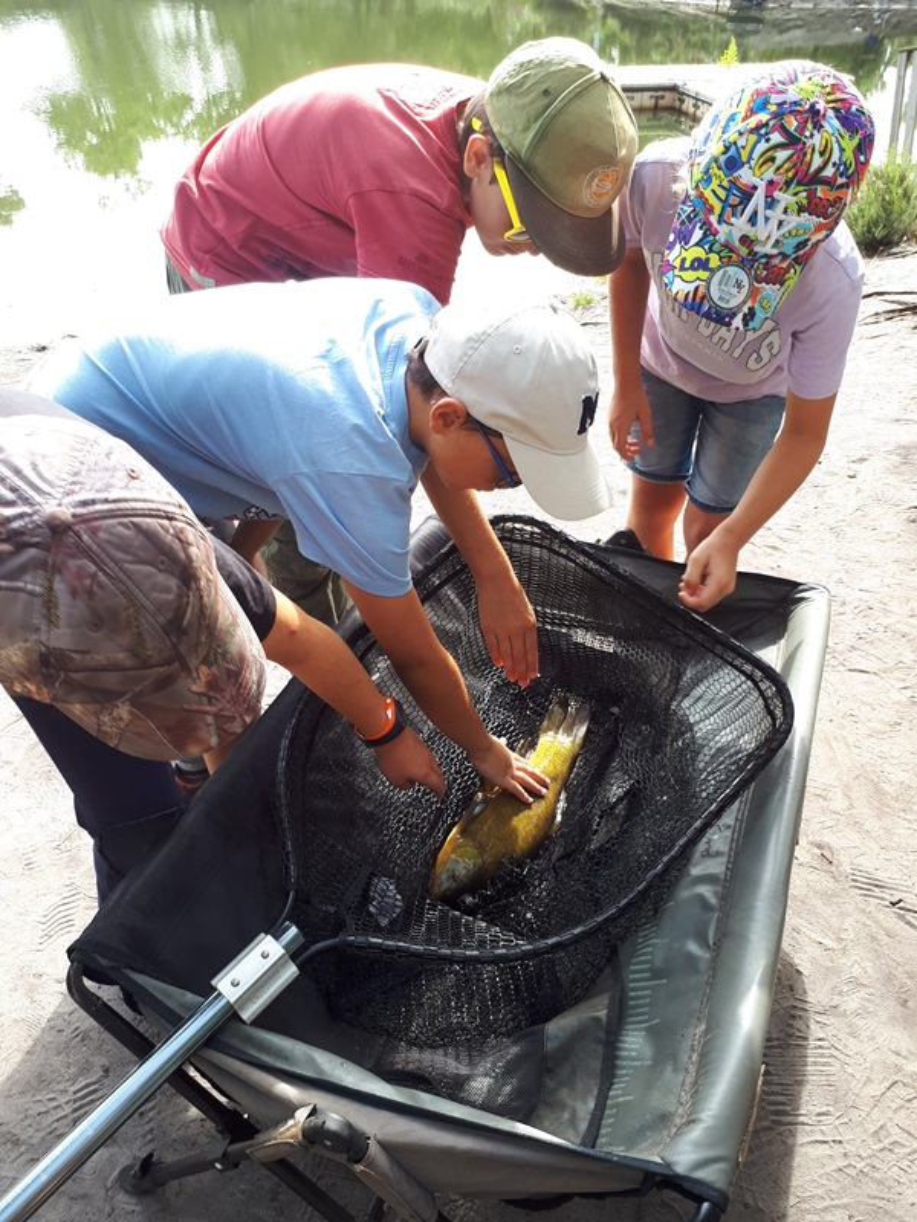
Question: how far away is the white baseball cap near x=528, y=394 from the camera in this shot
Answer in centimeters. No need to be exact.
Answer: Looks like 118cm.

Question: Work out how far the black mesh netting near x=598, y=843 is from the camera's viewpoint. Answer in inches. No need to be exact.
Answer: 58in.

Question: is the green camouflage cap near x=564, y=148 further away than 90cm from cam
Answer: yes

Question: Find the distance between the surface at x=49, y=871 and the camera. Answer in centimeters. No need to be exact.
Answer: It's roughly 163cm from the lens.

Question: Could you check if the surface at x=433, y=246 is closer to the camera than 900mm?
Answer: no

